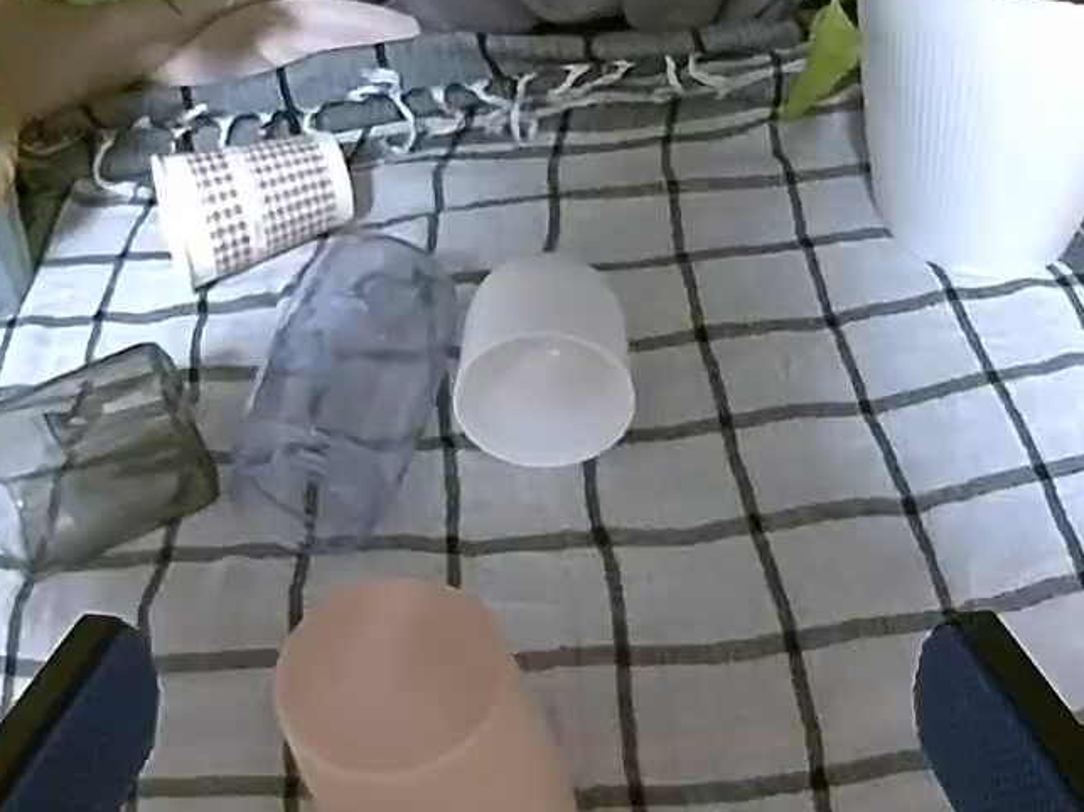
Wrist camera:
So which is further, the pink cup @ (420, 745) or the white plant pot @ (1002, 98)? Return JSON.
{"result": "white plant pot"}
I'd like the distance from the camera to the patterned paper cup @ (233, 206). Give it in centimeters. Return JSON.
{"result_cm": 50.0}
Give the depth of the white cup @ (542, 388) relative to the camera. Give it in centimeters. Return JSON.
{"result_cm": 39.6}
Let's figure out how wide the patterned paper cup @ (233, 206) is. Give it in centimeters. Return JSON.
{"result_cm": 5.9}
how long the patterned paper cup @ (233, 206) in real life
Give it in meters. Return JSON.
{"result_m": 0.100}
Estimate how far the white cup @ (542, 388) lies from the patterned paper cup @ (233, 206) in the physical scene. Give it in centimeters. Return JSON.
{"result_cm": 20.3}
